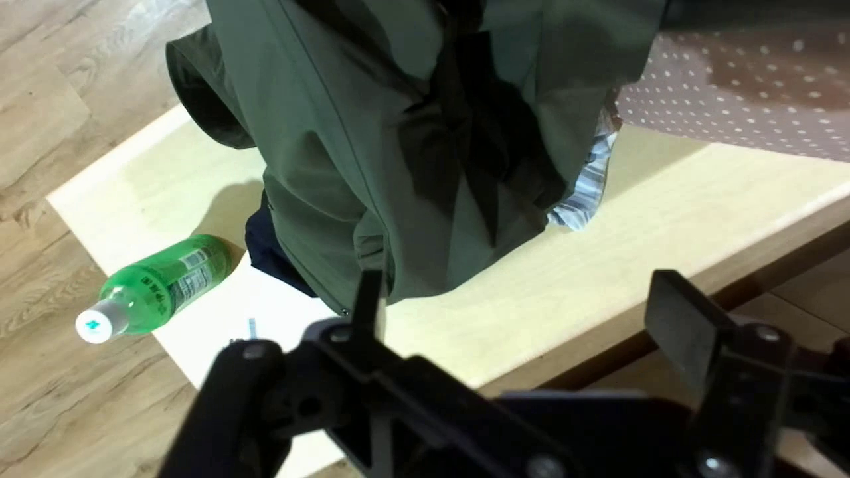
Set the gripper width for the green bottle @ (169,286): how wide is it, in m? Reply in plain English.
In reality, the green bottle @ (169,286) is 0.063 m wide.
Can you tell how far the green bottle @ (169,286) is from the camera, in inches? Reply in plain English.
Looking through the camera, the green bottle @ (169,286) is about 18.4 in away.
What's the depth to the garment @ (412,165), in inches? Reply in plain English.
The range from the camera to the garment @ (412,165) is 11.6 in.
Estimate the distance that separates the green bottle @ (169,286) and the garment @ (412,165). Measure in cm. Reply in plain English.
The green bottle @ (169,286) and the garment @ (412,165) are 30.8 cm apart.
